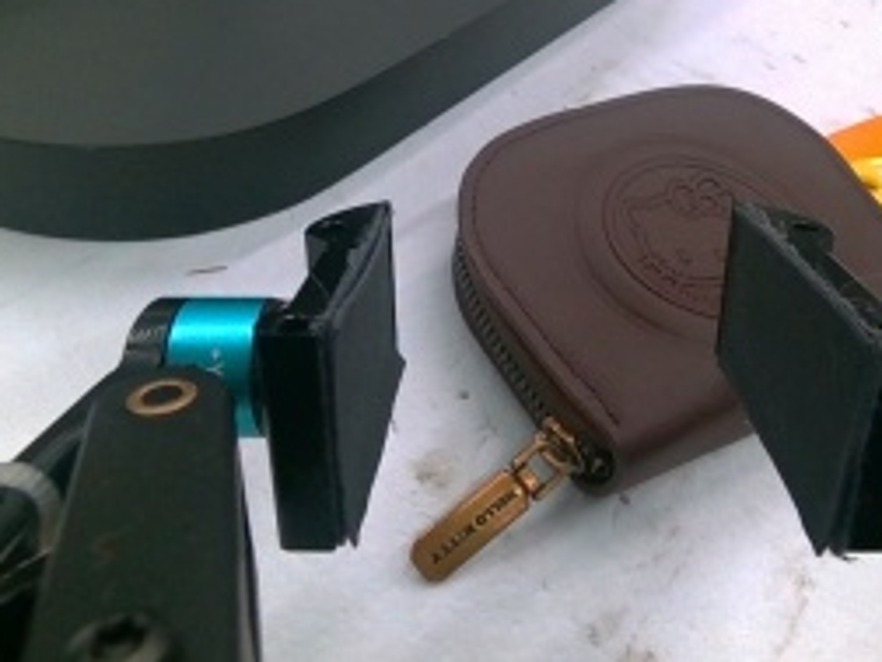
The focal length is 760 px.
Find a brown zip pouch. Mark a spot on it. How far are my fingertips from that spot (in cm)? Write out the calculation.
Where the fingertips would meet: pixel (558, 306), depth ≈ 11.4 cm
Brown zip pouch: pixel (600, 194), depth ≈ 17.5 cm
Forward = object depth − fingertip depth = 17.5 − 11.4 = 6.1 cm
Right of the fingertips ≈ 1.5 cm
Down from the fingertips ≈ -2.2 cm
Distance = √(forward² + right² + down²) = √(6.1² + 1.5² + (-2.2)²) = 6.7 cm
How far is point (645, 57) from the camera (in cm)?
26.0
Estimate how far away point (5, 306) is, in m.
0.16
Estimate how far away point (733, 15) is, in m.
0.29
